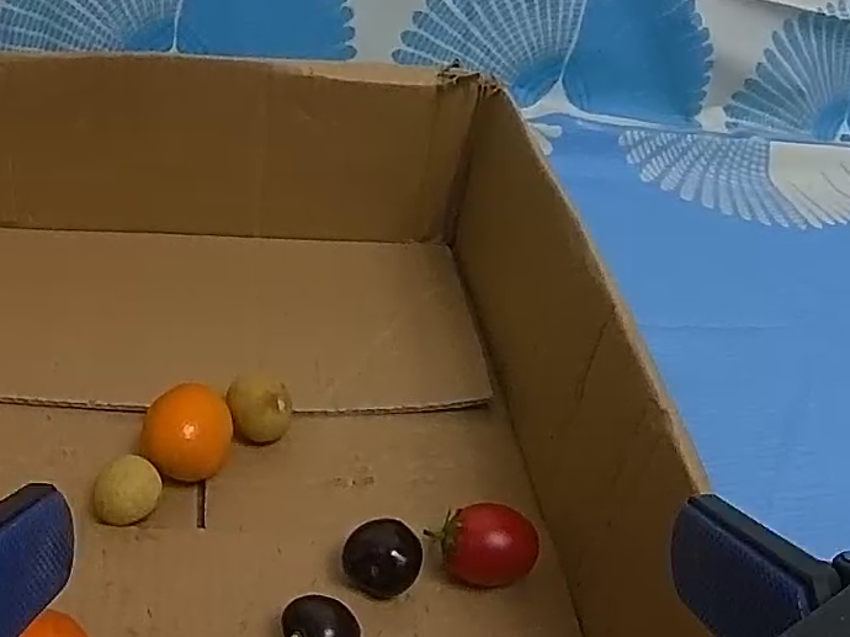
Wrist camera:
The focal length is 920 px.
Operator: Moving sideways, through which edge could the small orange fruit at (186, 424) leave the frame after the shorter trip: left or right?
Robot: Left.
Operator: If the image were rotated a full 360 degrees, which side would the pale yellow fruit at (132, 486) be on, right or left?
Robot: Left.
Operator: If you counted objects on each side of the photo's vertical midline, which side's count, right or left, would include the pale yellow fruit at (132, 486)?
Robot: Left.
